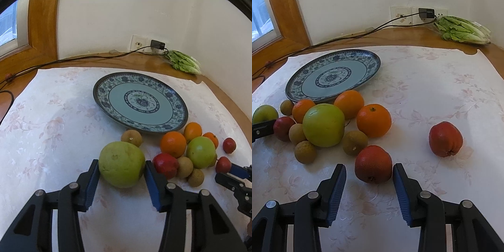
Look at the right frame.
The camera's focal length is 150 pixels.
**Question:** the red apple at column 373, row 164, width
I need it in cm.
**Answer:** 3.1 cm.

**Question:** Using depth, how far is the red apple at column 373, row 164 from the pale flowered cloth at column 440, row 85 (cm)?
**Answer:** 16.3 cm.

